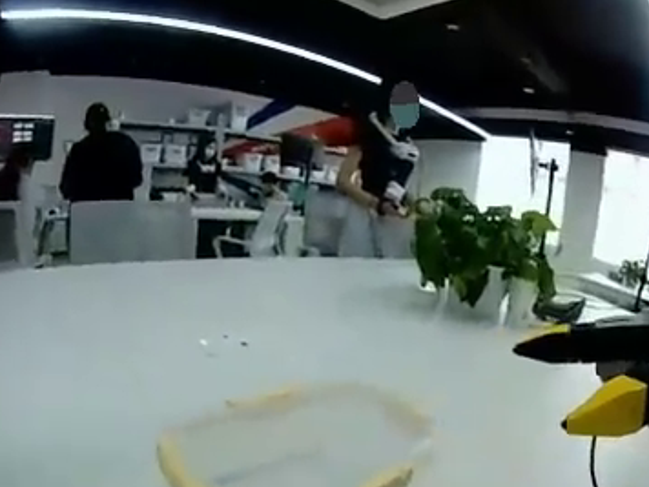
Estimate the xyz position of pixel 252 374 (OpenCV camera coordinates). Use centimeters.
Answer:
(-8.8, 15.7, 44.4)

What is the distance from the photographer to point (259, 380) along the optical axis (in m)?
0.430

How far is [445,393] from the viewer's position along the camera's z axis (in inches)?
17.92

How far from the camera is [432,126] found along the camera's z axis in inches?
263.98

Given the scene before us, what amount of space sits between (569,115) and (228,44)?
16.180 feet

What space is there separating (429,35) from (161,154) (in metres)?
4.004

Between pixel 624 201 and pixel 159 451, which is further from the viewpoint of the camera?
pixel 624 201

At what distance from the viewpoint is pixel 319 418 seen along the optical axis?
0.364 metres

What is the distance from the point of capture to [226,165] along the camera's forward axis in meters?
6.018

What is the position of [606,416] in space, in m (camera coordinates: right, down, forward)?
(0.143, 0.078, 0.141)

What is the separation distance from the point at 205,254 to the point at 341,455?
319.9 centimetres

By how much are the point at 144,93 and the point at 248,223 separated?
3.321 metres

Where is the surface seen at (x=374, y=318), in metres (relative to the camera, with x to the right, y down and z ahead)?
(0.097, 0.144, 0.738)

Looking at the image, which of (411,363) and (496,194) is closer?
(411,363)

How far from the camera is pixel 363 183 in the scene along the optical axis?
6.279 feet

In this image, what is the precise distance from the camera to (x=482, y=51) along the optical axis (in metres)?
3.792

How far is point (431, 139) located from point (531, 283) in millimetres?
6563

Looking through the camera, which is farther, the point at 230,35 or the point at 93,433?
the point at 230,35

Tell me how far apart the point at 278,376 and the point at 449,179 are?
6.664 m

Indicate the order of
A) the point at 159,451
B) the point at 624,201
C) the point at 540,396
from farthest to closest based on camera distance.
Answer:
the point at 624,201 > the point at 540,396 > the point at 159,451

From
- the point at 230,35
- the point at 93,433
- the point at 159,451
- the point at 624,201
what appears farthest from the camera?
the point at 624,201

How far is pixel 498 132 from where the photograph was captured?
592.8 centimetres

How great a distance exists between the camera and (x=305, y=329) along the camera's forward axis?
24.87 inches
